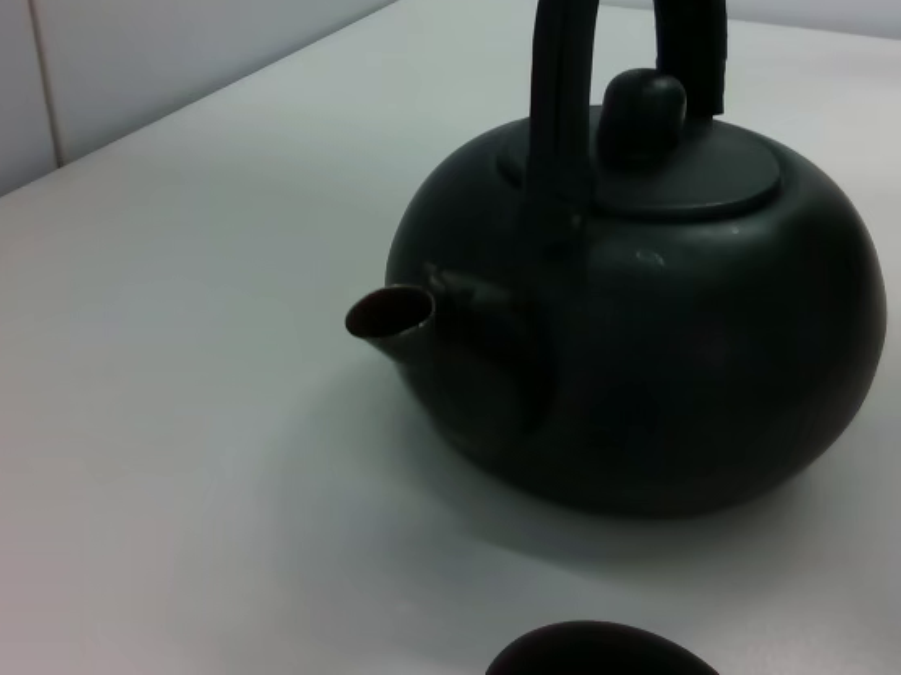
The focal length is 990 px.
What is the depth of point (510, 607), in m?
0.243
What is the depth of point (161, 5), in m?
0.526
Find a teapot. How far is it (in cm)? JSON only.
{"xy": [640, 318], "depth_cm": 22.7}
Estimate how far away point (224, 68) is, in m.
0.587
